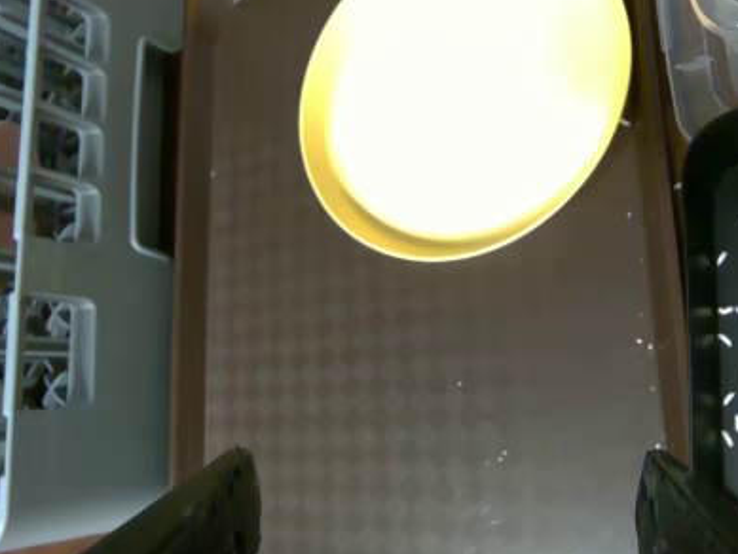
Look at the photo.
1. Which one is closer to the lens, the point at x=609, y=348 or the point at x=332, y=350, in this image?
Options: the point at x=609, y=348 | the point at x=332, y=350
the point at x=609, y=348
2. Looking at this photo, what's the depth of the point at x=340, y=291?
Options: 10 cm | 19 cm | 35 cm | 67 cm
35 cm
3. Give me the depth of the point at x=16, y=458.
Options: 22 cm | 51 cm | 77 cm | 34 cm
34 cm
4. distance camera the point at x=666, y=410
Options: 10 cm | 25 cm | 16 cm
25 cm
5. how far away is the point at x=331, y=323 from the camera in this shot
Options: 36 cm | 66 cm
36 cm
